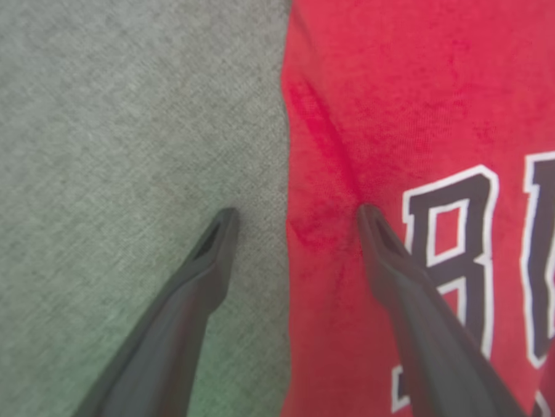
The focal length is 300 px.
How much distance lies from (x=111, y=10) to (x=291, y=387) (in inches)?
5.12

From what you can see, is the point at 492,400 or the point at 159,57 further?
the point at 159,57

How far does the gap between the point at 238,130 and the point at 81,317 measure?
7.2 cm

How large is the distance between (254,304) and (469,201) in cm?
7.7

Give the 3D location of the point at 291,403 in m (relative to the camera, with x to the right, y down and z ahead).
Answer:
(0.004, 0.061, 0.096)

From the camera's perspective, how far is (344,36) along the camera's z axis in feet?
0.30

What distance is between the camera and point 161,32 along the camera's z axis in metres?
0.10

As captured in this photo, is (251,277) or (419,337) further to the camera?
(251,277)

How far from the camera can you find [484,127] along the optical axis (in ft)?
0.30

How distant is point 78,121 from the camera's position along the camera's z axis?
0.309 ft

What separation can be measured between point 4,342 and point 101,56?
3.50 inches

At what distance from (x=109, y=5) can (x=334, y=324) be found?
0.12 m

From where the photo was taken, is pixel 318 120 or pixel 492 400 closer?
pixel 492 400

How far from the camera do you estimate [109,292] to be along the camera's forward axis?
0.09m

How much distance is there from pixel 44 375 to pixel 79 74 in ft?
0.29

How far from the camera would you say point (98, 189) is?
0.09 m

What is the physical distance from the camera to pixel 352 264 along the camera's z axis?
95 mm

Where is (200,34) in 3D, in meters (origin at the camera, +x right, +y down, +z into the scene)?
(-0.024, -0.055, 0.095)

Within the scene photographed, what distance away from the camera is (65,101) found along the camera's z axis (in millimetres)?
94

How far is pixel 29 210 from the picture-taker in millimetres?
94

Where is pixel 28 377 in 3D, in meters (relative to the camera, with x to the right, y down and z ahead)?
(-0.072, 0.049, 0.094)
